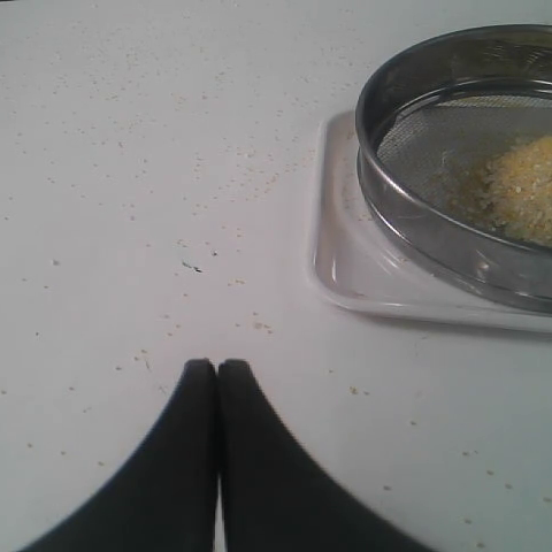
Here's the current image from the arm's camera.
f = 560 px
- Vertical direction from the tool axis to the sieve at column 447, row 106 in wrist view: Up.
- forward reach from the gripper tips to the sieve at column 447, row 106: 31.5 centimetres.
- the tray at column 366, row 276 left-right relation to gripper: Right.
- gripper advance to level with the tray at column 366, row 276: 18.7 centimetres.
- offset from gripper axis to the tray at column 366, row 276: Right 8.6 centimetres; down 5.1 centimetres.
